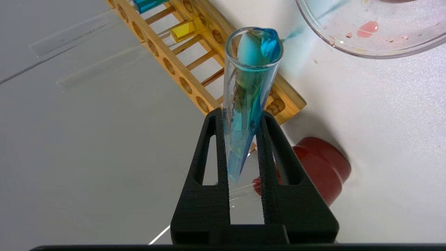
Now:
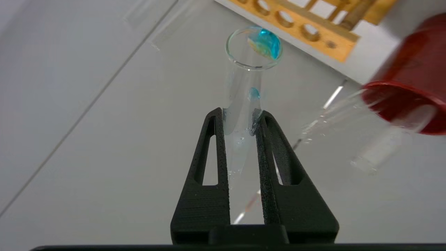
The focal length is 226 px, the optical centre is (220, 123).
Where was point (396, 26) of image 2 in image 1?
[291, 131]
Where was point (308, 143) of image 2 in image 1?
hidden
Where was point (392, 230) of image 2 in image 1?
out of view
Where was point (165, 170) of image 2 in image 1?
[46, 203]
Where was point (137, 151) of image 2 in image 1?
[14, 174]
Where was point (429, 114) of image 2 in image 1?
hidden
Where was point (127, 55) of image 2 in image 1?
[39, 58]
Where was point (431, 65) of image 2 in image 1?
hidden
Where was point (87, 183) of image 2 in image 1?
out of view
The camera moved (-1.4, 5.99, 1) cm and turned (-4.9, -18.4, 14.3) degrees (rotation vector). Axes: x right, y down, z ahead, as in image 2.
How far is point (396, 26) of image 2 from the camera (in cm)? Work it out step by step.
In image 1: (291, 131)
Lens distortion: small
Corrected for the turn = (291, 131) rotated by (4.9, 18.4, -14.3) degrees = (380, 80)
Parallax in y = 80 - 26 = 54 px
Pixels from centre = 80 - 123 = -43 px
Depth = (focal length * move down - pixels from centre * move ahead) / parallax = (226 * 5.99 - (-43) * 1) / 54 = (1353.74 - (-43)) / 54 = 1396.74 / 54 = 25.9 cm
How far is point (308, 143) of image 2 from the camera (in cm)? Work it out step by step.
In image 1: hidden, so can't triangulate
Depth: about 40.0 cm
